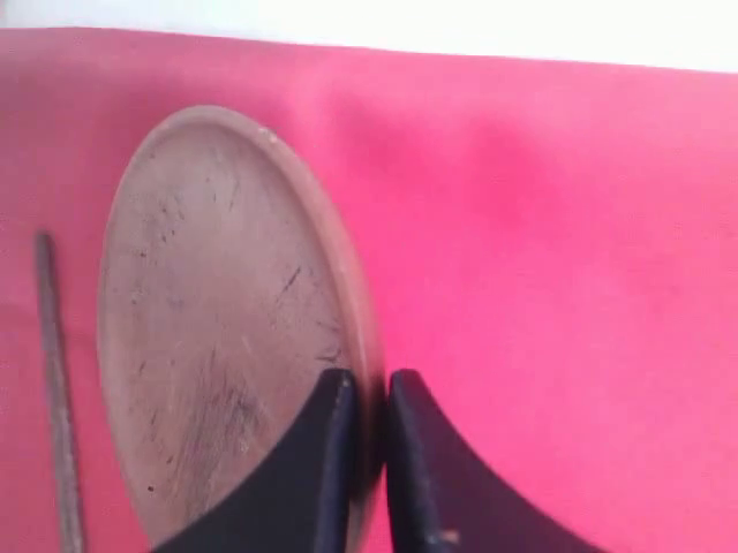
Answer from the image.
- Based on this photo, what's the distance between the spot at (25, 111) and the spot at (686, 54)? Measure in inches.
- Looks like 11.2 inches.
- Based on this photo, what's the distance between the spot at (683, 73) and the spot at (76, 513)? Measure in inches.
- Looks like 12.3 inches.
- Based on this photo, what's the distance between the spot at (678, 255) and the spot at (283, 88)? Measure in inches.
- Looks like 5.8 inches.
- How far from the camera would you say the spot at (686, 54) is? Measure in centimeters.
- 16.3 centimeters.
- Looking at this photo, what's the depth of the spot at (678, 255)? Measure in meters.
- 0.165 meters from the camera.
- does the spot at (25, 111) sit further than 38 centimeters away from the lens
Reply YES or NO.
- NO.
